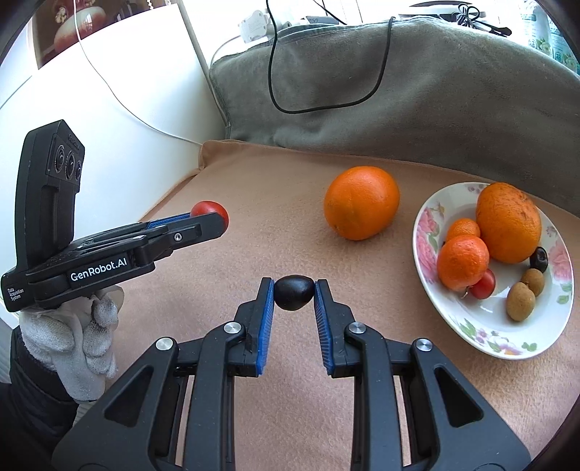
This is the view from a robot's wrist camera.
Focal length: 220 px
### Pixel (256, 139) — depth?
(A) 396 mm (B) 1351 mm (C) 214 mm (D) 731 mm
(A) 396 mm

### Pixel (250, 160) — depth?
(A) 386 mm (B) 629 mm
(A) 386 mm

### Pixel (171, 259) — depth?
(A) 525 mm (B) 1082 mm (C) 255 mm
(C) 255 mm

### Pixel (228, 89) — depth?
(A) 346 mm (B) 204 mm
(A) 346 mm

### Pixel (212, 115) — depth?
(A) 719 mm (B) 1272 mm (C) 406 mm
(C) 406 mm

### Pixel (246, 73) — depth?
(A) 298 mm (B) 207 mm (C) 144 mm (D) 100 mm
(A) 298 mm

